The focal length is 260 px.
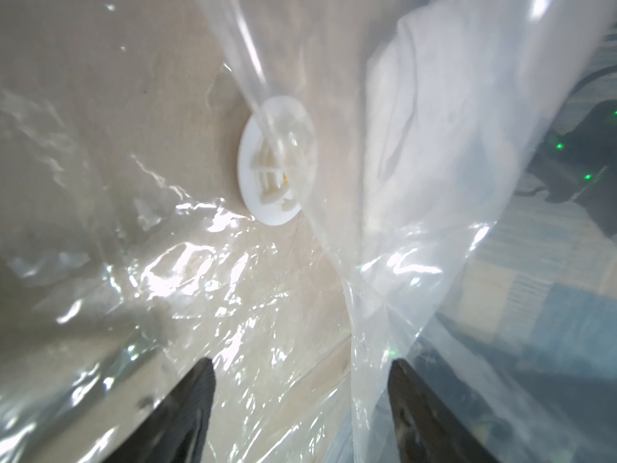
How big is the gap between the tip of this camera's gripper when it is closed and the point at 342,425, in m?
0.302

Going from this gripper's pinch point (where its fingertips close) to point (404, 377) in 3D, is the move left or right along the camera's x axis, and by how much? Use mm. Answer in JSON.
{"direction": "right", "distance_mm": 32}

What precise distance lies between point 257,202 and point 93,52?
2.70 inches

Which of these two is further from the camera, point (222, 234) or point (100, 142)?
point (222, 234)

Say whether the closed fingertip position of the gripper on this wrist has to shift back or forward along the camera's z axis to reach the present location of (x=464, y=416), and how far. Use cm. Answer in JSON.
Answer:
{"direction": "forward", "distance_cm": 43.6}

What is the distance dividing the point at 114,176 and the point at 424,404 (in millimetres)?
107

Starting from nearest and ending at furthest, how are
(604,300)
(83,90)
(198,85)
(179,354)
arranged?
(83,90)
(198,85)
(179,354)
(604,300)

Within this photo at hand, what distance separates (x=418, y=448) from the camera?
0.268 feet

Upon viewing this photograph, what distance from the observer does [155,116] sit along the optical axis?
7.7 cm

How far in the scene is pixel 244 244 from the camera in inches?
4.68

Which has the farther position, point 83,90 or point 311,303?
point 311,303

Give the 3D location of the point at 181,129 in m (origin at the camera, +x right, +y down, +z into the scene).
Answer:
(-0.041, -0.031, 0.084)

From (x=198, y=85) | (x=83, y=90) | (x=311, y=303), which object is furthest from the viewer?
(x=311, y=303)

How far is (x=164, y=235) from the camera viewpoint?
0.088 m

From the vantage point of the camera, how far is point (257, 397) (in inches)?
6.31

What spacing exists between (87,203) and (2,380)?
1.75 inches

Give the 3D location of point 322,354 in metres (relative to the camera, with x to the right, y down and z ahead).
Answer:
(0.012, 0.099, 0.226)

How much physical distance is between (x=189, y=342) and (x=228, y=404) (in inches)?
2.08

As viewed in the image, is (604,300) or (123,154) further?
(604,300)

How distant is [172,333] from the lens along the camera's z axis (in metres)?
0.100

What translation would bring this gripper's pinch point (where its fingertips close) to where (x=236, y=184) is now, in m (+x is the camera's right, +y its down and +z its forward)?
(-0.030, -0.067, 0.011)

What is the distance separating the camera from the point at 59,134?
0.201 ft

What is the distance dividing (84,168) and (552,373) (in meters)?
0.871

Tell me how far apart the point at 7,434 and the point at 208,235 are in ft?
0.230

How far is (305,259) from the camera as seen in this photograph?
16.5 cm

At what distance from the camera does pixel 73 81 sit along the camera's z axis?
0.061 m

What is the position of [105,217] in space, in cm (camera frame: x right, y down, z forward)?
(-5.7, -0.4, 7.3)
